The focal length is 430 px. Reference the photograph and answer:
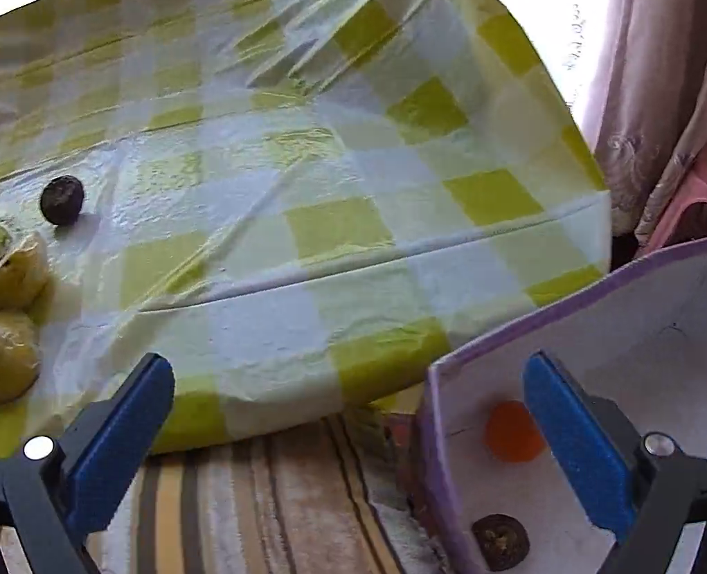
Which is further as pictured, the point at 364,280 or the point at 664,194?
the point at 664,194

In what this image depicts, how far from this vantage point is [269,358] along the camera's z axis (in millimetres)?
207

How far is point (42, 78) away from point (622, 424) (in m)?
0.707

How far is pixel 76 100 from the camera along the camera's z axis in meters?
0.439

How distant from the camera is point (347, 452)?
215 millimetres

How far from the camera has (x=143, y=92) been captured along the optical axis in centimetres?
44.5

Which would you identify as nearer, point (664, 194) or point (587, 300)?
point (587, 300)

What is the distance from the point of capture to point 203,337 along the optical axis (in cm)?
21.5

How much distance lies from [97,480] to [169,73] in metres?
0.531

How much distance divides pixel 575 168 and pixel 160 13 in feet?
1.908

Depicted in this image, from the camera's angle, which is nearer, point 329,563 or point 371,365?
point 329,563

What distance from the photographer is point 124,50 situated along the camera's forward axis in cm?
46.8

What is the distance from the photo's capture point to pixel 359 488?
0.196m

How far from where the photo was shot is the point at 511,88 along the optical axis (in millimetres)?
301

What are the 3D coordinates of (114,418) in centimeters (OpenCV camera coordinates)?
(-5.2, 3.0, 8.1)

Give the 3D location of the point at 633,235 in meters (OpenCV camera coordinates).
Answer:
(0.838, -0.130, 1.078)

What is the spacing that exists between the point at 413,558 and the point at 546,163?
0.283 metres
